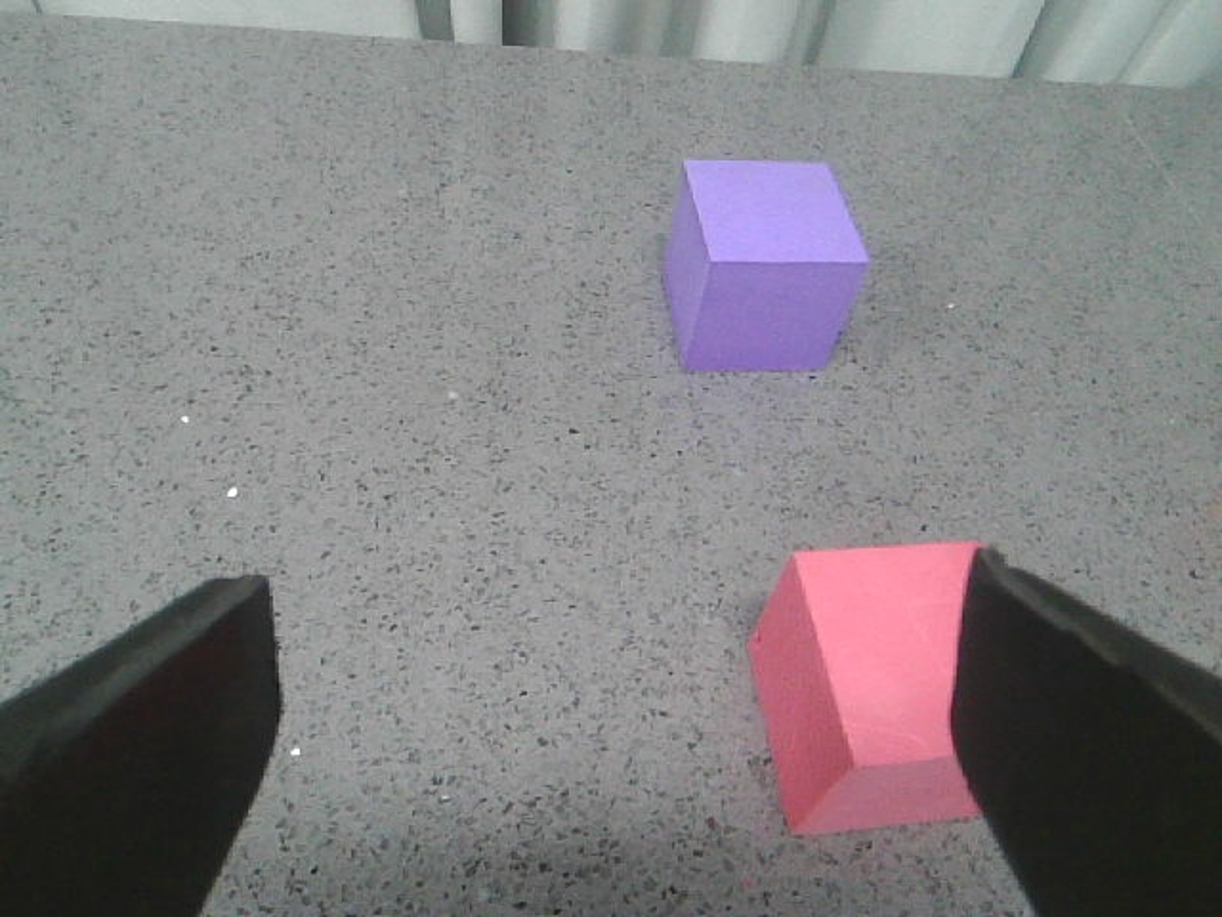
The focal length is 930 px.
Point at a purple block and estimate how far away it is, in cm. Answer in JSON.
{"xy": [764, 262], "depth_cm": 34.0}
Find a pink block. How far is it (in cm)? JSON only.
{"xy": [869, 679], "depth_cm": 23.8}
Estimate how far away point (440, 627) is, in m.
0.299
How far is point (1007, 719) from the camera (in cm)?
9.0
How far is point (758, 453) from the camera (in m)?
0.357
